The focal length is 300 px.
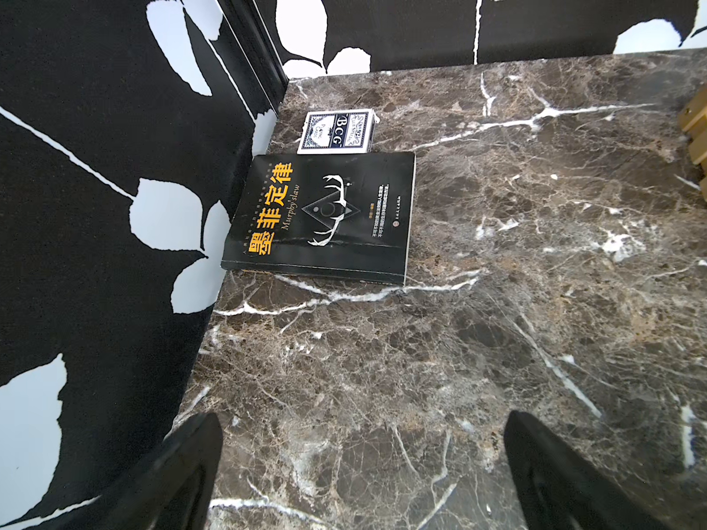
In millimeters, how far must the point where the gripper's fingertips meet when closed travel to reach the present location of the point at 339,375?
191

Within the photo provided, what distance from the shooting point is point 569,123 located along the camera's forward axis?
32.4 cm

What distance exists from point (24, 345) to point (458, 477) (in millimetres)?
333

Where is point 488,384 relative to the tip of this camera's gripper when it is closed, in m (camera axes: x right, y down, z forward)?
(0.111, 0.047, 0.154)

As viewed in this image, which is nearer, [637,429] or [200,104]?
[637,429]

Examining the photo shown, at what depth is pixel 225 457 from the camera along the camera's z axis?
277 millimetres

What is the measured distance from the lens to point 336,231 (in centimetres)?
31.9

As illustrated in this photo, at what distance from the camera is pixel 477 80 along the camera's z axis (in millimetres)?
375

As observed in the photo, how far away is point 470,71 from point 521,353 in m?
0.34

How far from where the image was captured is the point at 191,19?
0.33 meters

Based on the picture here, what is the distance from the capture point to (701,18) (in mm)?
311

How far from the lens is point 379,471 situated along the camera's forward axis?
24.6cm

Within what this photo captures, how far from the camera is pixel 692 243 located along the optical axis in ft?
0.83

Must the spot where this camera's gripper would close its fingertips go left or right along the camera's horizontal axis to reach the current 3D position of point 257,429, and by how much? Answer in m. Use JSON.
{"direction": "left", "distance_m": 0.090}

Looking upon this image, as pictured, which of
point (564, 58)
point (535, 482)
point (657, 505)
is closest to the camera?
point (535, 482)

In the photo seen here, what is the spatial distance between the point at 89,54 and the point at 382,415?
36.9 cm

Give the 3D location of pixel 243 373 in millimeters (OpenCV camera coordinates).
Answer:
(-109, 101, 302)

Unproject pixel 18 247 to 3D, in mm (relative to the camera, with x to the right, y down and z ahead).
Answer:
(-232, -12, 211)

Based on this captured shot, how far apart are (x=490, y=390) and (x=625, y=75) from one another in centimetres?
37.2

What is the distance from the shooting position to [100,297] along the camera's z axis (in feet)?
0.87

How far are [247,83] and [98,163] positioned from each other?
24.5cm

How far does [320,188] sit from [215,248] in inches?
6.18

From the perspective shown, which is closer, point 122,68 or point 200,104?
point 122,68

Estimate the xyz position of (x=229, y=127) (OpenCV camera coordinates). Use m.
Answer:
(-0.166, -0.173, 0.396)

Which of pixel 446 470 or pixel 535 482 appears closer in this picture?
pixel 535 482

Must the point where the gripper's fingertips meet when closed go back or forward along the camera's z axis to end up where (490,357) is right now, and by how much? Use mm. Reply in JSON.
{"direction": "forward", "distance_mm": 161}

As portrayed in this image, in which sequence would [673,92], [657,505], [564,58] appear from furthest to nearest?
1. [564,58]
2. [673,92]
3. [657,505]
